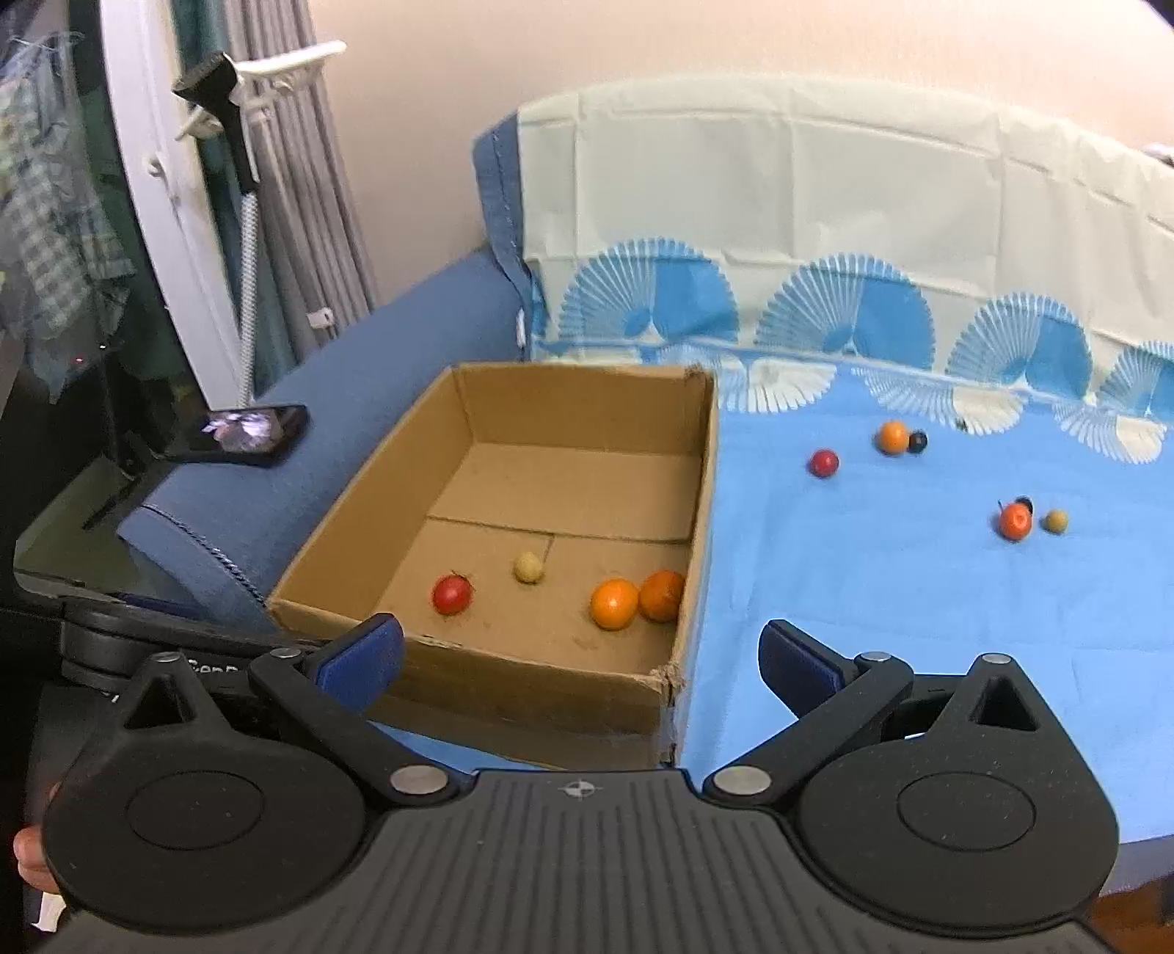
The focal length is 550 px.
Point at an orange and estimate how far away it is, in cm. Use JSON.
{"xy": [613, 601], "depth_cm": 40.5}
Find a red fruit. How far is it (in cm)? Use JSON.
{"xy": [454, 591], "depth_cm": 44.0}
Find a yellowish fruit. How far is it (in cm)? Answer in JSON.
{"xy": [527, 568], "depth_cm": 46.5}
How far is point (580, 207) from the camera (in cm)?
73.6
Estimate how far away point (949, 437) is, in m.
0.58
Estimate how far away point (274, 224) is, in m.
0.77
